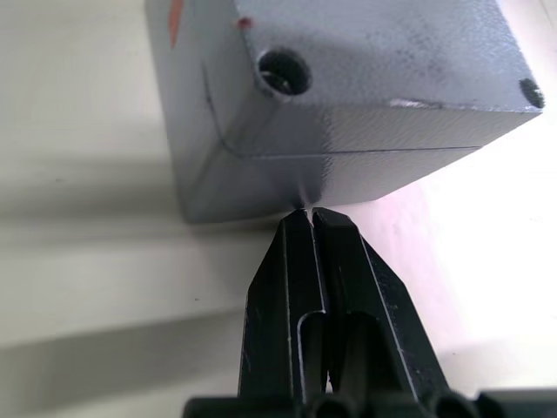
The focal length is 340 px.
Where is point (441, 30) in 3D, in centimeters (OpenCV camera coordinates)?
(3.3, -3.6, 6.9)

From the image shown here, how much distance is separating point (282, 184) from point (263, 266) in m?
0.018

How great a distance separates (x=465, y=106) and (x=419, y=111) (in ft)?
0.035

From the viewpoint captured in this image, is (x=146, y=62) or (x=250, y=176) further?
(x=146, y=62)

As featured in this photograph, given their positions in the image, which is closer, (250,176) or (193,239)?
(250,176)

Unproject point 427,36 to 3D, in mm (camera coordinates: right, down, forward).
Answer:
(29, -33, 66)

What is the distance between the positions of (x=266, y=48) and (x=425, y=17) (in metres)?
0.039

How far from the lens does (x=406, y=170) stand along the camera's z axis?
0.086 m

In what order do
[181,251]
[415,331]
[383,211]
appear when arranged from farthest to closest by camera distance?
[383,211], [181,251], [415,331]

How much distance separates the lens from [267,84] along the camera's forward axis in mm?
50

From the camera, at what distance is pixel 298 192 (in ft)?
0.269

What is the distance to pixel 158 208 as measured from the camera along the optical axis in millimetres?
88

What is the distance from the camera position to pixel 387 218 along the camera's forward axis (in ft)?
0.397

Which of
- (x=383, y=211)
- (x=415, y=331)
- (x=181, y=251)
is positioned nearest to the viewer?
(x=415, y=331)

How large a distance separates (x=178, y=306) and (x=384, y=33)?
0.073 metres

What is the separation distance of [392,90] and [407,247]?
0.077 meters

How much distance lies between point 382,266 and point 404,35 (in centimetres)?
4.5

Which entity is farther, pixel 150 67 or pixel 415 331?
pixel 150 67

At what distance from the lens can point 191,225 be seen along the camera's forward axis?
0.295 ft

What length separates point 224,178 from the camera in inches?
2.54

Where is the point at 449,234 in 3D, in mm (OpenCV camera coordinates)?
(66, 11, 132)

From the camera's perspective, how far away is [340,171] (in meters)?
0.075

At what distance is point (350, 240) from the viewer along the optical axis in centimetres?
7.6
